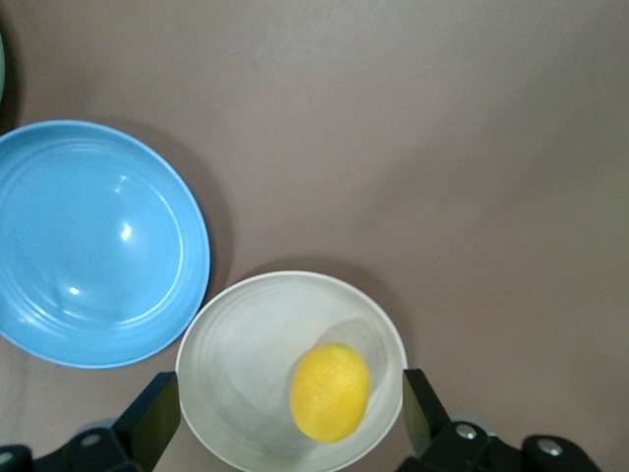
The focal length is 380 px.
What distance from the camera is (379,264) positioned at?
319 millimetres

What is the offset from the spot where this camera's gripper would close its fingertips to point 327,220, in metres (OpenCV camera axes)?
(0.019, -0.073, 0.146)

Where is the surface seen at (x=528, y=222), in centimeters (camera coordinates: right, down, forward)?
(17.2, -1.2, 30.8)

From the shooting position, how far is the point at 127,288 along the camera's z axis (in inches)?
12.20

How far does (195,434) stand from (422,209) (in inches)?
10.29

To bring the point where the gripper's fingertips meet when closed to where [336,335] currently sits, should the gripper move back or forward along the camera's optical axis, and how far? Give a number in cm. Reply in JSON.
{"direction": "forward", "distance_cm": 16.0}

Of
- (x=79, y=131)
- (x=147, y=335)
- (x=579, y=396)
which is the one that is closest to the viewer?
(x=79, y=131)

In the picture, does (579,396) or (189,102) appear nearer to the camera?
(189,102)

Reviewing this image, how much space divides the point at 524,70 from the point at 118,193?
0.322m

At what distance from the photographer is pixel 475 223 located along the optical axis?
1.018 feet

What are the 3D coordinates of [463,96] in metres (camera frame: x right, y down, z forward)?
(0.111, -0.107, 0.287)

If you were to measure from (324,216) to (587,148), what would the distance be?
0.213 metres

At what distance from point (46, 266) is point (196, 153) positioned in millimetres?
154

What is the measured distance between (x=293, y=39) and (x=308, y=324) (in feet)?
0.732

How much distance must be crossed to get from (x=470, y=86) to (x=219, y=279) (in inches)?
9.79

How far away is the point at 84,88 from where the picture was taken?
0.919 ft

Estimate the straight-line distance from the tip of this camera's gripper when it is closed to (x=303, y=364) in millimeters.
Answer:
133

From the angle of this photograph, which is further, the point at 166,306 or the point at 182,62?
the point at 166,306

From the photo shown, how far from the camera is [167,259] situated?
30.8cm

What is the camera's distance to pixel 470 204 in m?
0.306

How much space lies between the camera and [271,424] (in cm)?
33.6

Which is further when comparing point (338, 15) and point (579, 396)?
point (579, 396)

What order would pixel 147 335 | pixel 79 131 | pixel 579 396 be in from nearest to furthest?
pixel 79 131 → pixel 147 335 → pixel 579 396

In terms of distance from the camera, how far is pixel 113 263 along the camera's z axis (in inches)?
12.04

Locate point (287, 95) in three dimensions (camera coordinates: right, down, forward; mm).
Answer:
(-22, -106, 284)

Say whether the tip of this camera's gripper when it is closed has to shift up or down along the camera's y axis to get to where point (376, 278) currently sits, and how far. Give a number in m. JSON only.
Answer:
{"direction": "up", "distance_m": 0.025}

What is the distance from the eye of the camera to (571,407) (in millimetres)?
347
